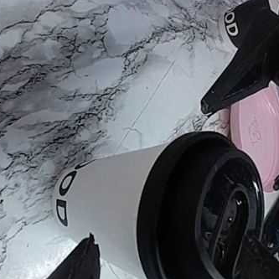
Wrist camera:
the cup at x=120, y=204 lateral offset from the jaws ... 2.1 centimeters to the left
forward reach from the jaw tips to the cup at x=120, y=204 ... 2.8 centimeters
